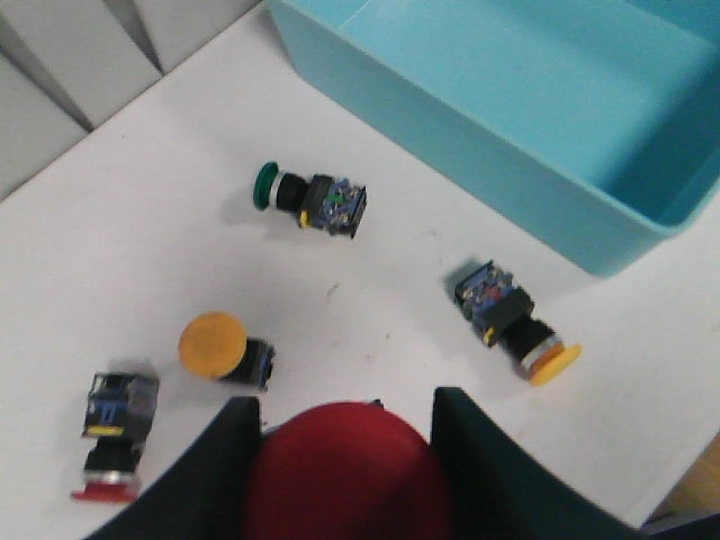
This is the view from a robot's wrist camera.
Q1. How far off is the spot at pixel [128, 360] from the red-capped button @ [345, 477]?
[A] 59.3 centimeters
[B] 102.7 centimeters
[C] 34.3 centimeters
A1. C

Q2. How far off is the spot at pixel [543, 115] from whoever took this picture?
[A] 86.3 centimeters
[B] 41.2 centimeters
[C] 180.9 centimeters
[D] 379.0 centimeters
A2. B

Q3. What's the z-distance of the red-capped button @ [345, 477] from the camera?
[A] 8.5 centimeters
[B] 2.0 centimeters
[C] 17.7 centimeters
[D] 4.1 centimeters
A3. A

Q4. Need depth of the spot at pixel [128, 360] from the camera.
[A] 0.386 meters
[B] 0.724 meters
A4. A

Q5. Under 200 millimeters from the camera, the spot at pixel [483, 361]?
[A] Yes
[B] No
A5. B

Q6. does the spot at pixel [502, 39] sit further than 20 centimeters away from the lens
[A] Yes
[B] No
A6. A

